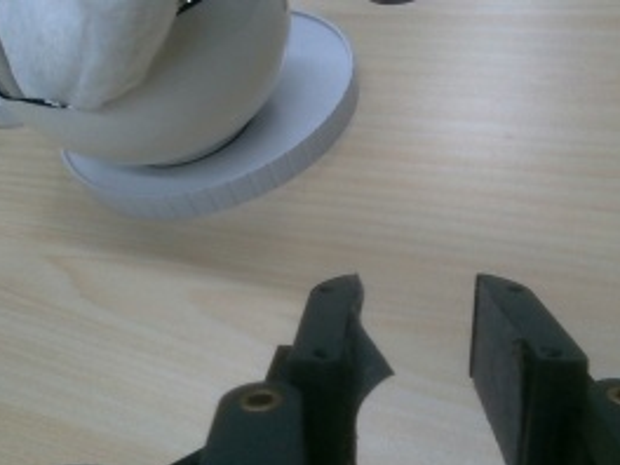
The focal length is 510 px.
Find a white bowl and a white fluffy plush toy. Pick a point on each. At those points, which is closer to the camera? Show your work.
White bowl: at (174, 118), depth ≈ 20.4 cm
White fluffy plush toy: at (83, 43), depth ≈ 16.2 cm
Compare the depths: 16.2 < 20.4
Answer: white fluffy plush toy
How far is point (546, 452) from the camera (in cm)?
7.7
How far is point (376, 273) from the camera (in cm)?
20.7
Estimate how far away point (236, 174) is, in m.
0.24
